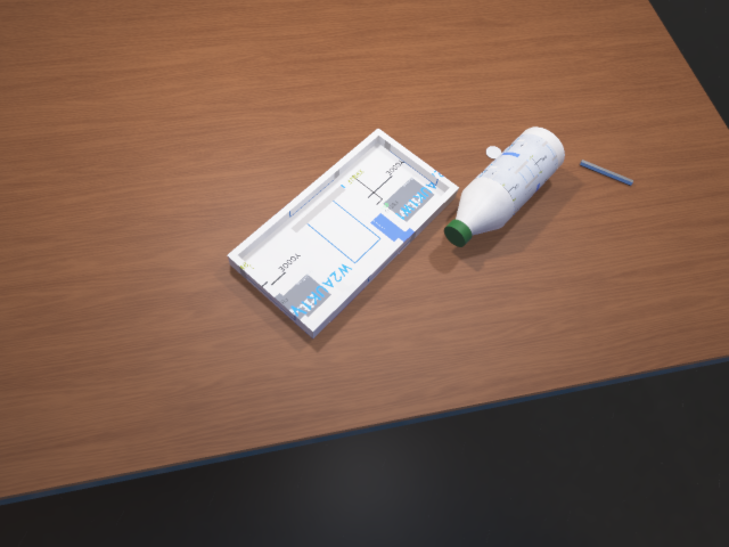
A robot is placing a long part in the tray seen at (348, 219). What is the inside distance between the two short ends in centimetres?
24 centimetres
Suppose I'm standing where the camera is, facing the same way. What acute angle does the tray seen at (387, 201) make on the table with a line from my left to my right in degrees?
48°
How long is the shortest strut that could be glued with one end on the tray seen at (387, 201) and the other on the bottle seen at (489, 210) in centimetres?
1 centimetre
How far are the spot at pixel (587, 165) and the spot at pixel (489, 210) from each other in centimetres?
19 centimetres
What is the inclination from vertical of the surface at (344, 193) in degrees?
90°
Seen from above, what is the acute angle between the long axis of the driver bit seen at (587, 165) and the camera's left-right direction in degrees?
25°
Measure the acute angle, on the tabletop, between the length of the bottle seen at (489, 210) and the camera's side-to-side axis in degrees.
48°
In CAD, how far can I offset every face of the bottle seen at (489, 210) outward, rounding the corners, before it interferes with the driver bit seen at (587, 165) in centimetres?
5 centimetres
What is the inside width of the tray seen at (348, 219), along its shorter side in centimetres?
11 centimetres
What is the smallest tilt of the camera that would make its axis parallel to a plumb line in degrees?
27°
